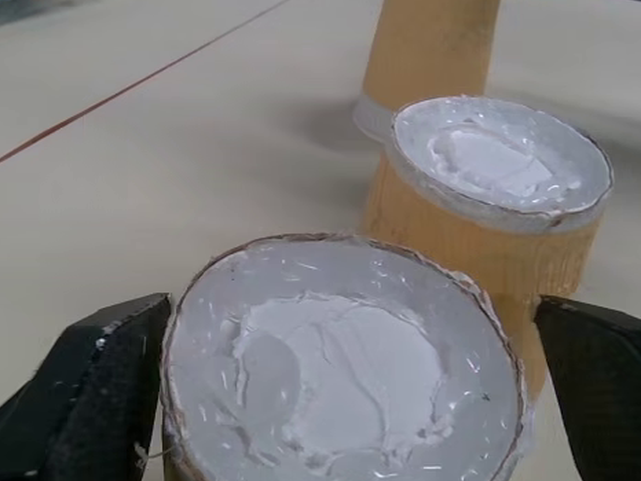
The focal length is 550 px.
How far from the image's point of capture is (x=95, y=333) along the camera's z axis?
0.241 ft

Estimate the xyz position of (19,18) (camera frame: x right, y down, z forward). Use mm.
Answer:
(-200, -148, 361)

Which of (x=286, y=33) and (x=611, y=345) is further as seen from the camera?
(x=286, y=33)

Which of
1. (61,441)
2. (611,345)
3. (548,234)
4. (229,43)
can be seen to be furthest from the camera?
(229,43)

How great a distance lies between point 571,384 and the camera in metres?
0.089

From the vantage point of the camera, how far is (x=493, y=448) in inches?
2.73

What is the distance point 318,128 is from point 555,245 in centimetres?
19.1

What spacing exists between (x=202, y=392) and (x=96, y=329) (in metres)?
0.018

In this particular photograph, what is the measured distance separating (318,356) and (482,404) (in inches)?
0.92

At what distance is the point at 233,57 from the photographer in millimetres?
350

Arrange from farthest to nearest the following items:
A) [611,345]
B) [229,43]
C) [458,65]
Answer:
[229,43] → [458,65] → [611,345]

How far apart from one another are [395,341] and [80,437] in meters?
0.045

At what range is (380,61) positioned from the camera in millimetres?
277

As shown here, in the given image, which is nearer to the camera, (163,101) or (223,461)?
(223,461)

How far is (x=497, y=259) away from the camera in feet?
0.379

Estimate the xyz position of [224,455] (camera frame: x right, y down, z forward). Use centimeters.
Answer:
(-1.2, 2.6, 6.4)

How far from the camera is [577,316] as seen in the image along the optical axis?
0.293 feet

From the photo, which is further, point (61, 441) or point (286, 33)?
point (286, 33)

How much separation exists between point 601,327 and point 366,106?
224 millimetres

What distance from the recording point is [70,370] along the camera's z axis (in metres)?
0.066

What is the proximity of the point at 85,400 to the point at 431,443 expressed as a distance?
0.044m

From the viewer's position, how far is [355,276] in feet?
0.296

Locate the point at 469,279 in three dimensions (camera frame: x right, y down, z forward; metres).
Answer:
(0.025, 0.007, 0.091)
